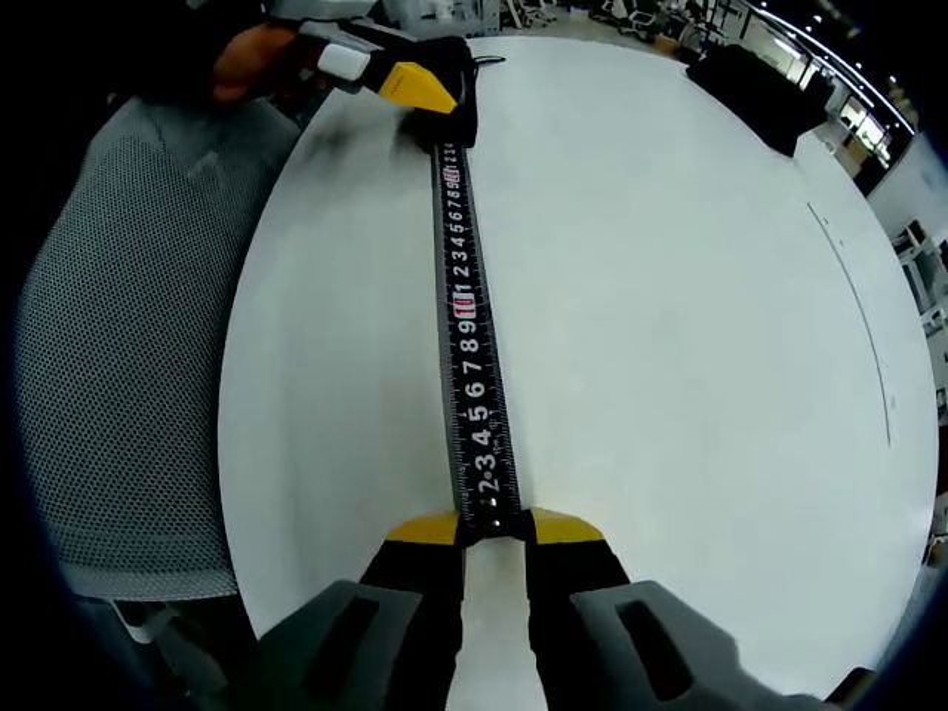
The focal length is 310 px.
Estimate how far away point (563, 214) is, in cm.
17.1
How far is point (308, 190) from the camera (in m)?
0.195
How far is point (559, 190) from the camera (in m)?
0.177
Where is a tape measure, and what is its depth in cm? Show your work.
Pixel: (476, 408)
Edge pixels: (441, 346), (495, 338)
Size in pixels = sqrt((495 - 441)**2 + (346 - 338)**2) = 55 px
Real size ~ 2.3 cm
Depth = focal length * real size / size in pixels = 310 * 2.3 / 55 = 13.0 cm
